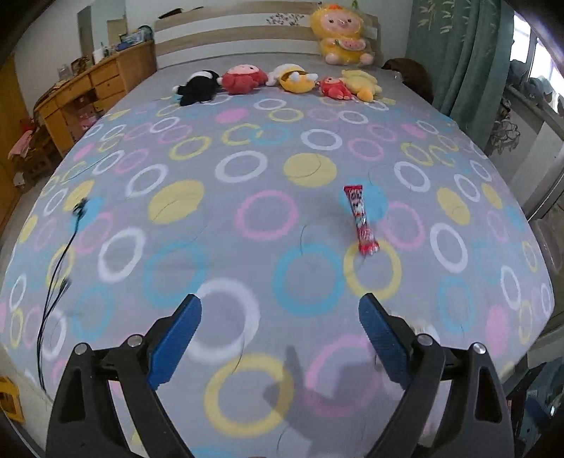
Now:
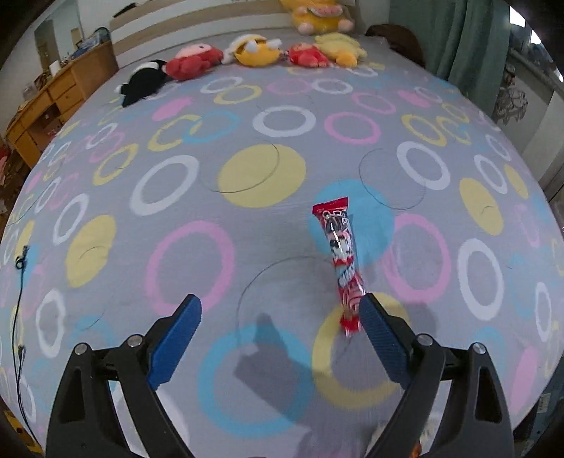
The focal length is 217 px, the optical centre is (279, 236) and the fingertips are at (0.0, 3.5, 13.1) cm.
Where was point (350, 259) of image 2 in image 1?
[363, 214]
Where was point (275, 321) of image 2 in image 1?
[322, 243]
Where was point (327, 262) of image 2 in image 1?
[350, 218]
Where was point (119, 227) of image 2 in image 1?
[207, 188]
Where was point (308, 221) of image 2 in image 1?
[339, 197]
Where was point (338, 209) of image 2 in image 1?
[357, 189]
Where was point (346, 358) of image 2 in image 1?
[363, 267]
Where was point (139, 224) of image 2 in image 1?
[226, 188]
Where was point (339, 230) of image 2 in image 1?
[358, 198]
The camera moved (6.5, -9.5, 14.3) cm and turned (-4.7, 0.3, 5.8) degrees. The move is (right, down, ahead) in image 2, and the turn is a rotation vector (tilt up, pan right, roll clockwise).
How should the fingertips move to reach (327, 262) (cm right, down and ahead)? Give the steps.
Match in image 1: (350, 218)
Lens distortion: small
With the camera's turn undone = (350, 218) rotated by (4.7, -0.3, -5.8) degrees = (346, 193)
Disparity in y = 193 − 262 = -69 px
Pixels from centre = 193 − 236 = -43 px
Depth = (focal length × move down − pixels from centre × move ahead) / disparity = (217 × (-9.5) − (-43) × 14.3) / (-69) = (-2061.5 − (-614.9)) / (-69) = -1446.6 / (-69) = 21.0 cm
Right of the camera = (x − centre x) × depth / focal length = (327 − 279) × 21.0 / 217 = 4.6 cm
Down from the camera = (y − centre y) × depth / focal length = (262 − 236) × 21.0 / 217 = 2.5 cm
From the fingertips = (right, down, depth) − fingertips = (4.6, 2.5, 21.0) − (0.0, 3.5, 13.1) = (4.6, -1.0, 7.9) cm
Between the fingers? no
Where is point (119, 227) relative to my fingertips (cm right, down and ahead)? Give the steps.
Match in image 1: (207, 188)
Lens distortion: too large to triangulate
Depth ≈ 22.8 cm
Right of the camera ≈ -21.1 cm
Down from the camera ≈ -1.3 cm
From the fingertips = (right, down, depth) − fingertips = (-21.1, -1.3, 22.8) − (0.0, 3.5, 13.1) = (-21.1, -4.8, 9.7) cm
Between the fingers? no
